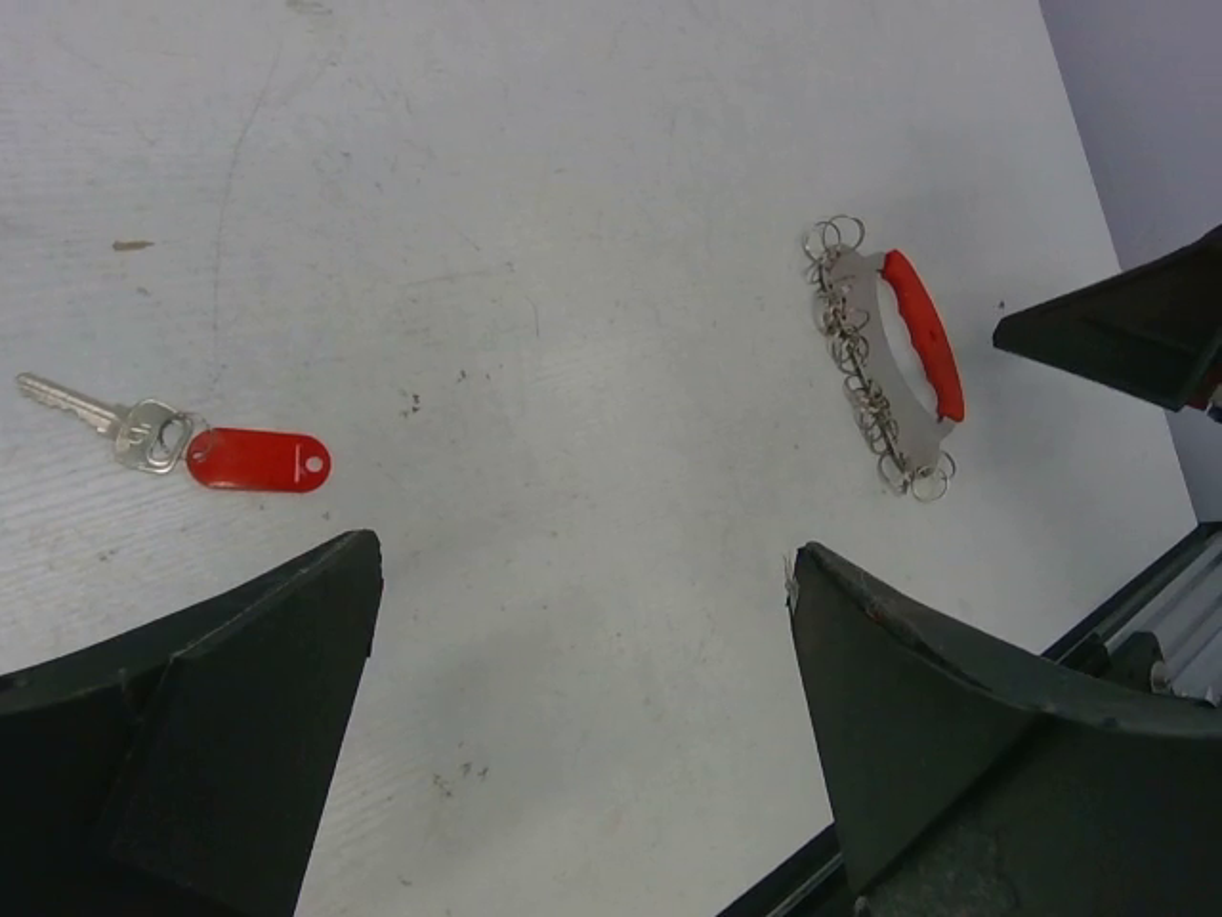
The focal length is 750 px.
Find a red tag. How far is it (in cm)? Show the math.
Location: (239, 459)
Edge pixels: (256, 490), (260, 431)
Size in pixels = sqrt((260 - 256)^2 + (490 - 431)^2) = 59 px
Physical size: about 2.2 cm
Distance from the camera = focal length * physical size / size in pixels = 750 * 2.2 / 59 = 28.0 cm
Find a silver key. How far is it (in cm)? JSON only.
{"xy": [149, 430], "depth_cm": 26.2}
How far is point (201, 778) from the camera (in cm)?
8.6
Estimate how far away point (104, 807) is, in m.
0.070
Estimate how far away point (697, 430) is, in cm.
38.1
